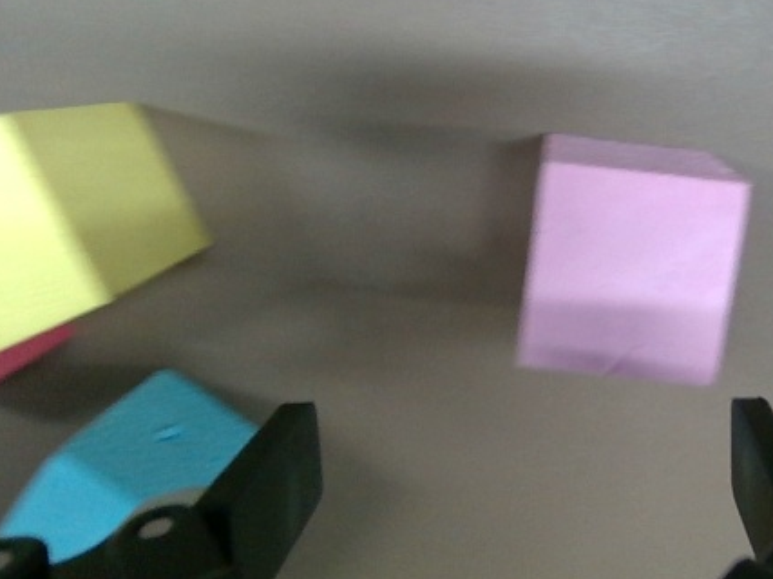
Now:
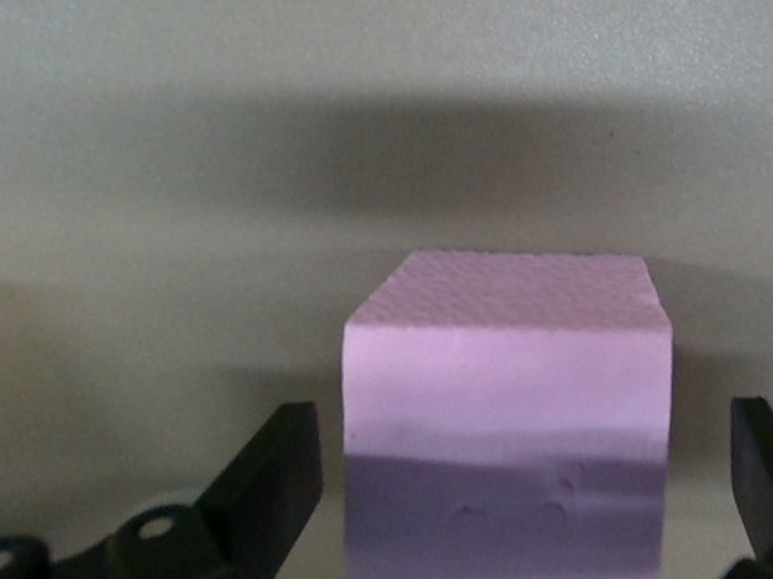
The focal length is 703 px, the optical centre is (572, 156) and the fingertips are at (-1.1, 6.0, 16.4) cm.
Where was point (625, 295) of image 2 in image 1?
[710, 169]
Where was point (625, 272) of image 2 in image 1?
[701, 158]
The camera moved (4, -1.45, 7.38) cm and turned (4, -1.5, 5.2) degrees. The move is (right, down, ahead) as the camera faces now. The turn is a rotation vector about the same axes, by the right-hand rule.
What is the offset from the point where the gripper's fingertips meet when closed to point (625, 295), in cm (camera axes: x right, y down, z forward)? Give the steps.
Same point in image 1: (710, 169)
Lens distortion: small
Without the rotation = (710, 169) rotated by (-4, 1.5, -5.2) degrees = (733, 205)
Shift in x = 733 - 625 = 108 px
Pixels from centre = 733 - 572 = 161 px
Depth = (focal length × move right - pixels from centre × move ahead) / shift = (703 × 4 - 161 × 7.38) / 108 = (2812 - 1188.18) / 108 = 1623.82 / 108 = 15.0 cm
Right of the camera = (x - centre x) × depth / focal length = (625 - 572) × 15.0 / 703 = 1.1 cm
Down from the camera = (y - centre y) × depth / focal length = (295 - 156) × 15.0 / 703 = 3.0 cm
From the fingertips = (right, down, depth) - fingertips = (1.1, 3.0, 15.0) - (-1.1, 6.0, 16.4) = (2.2, -3.0, -1.4) cm
Between the fingers? no
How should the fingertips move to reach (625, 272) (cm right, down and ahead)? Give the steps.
Same point in image 1: (701, 158)
Lens distortion: small
Without the rotation = (701, 158) rotated by (-4, 1.5, -5.2) degrees = (722, 195)
Shift in x = 722 - 625 = 97 px
Pixels from centre = 722 - 572 = 150 px
Depth = (focal length × move right - pixels from centre × move ahead) / shift = (703 × 4 - 150 × 7.38) / 97 = (2812 - 1107) / 97 = 1705 / 97 = 17.6 cm
Right of the camera = (x - centre x) × depth / focal length = (625 - 572) × 17.6 / 703 = 1.3 cm
Down from the camera = (y - centre y) × depth / focal length = (272 - 156) × 17.6 / 703 = 2.9 cm
From the fingertips = (right, down, depth) - fingertips = (1.3, 2.9, 17.6) - (-1.1, 6.0, 16.4) = (2.4, -3.1, 1.2) cm
Between the fingers? no
